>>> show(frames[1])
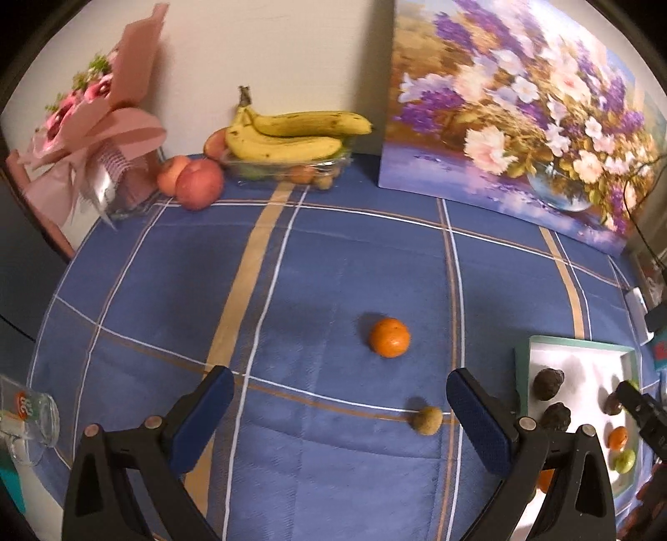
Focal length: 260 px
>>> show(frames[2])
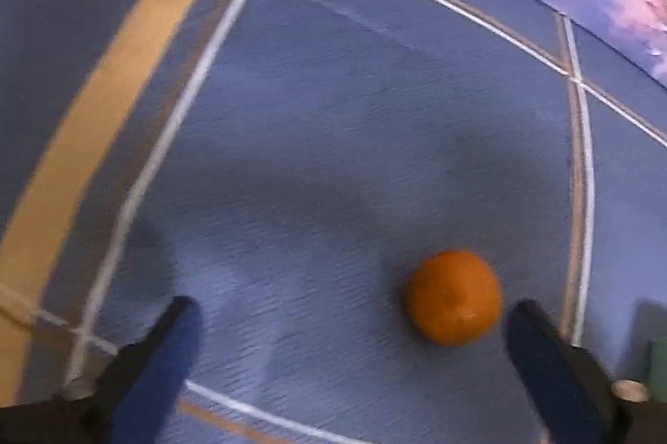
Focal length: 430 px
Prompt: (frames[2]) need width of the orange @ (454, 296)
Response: ~1.4in

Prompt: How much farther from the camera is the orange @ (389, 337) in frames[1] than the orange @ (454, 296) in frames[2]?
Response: 2.8in

